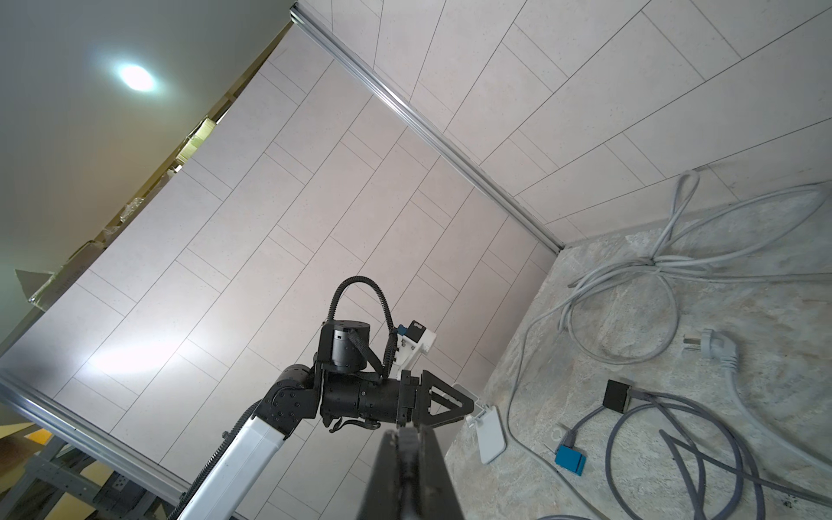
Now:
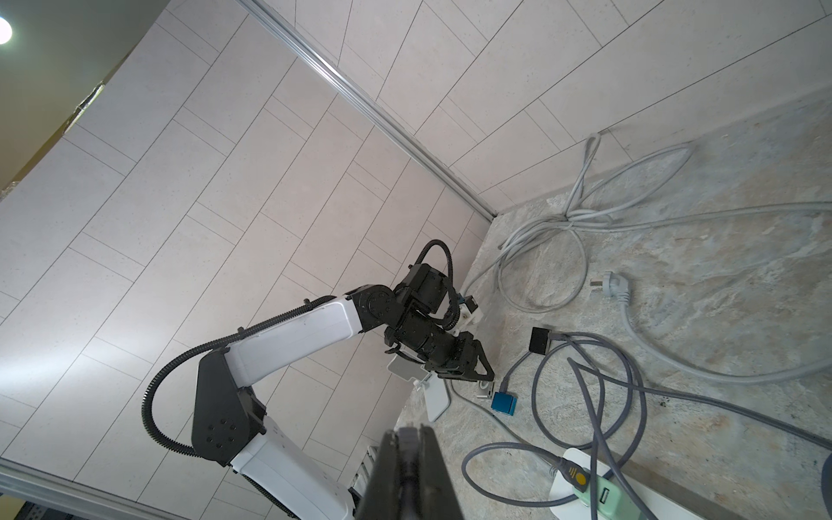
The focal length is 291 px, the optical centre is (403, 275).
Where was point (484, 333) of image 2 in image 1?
[547, 376]
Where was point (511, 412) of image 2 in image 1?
[579, 472]
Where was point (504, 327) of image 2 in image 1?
[572, 373]
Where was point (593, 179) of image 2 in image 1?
[686, 218]
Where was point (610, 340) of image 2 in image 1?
[710, 411]
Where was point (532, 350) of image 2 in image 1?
[606, 405]
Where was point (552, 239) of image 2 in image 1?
[632, 281]
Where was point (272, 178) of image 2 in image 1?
[342, 205]
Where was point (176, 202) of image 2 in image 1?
[261, 224]
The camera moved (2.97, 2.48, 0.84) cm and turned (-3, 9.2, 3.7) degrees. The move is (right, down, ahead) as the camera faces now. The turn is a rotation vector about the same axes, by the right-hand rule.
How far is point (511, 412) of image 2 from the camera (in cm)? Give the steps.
In image 1: (579, 472)
Lens distortion: small, but non-square pixels can throw off triangulation
Depth ≈ 47.4 cm
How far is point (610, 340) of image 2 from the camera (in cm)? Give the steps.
In image 1: (710, 411)
Lens distortion: small, but non-square pixels can throw off triangulation
Depth ≈ 40.6 cm
